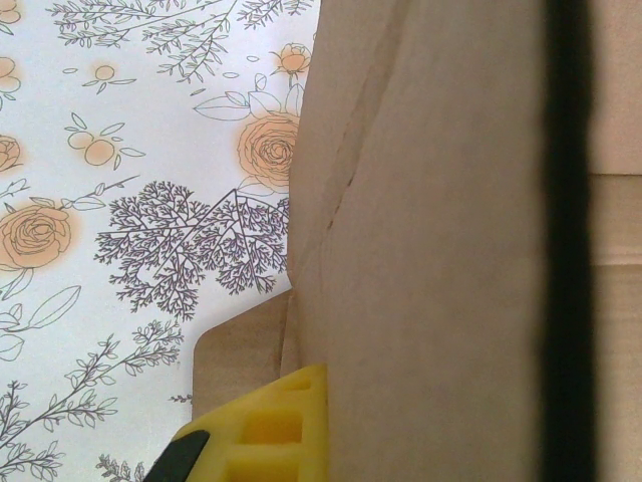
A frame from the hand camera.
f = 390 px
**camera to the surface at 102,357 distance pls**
From the viewpoint of this photo, the surface at 102,357 is 141 millimetres away.

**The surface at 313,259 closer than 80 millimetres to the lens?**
no

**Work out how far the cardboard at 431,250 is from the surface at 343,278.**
The cardboard at 431,250 and the surface at 343,278 are 37 millimetres apart.

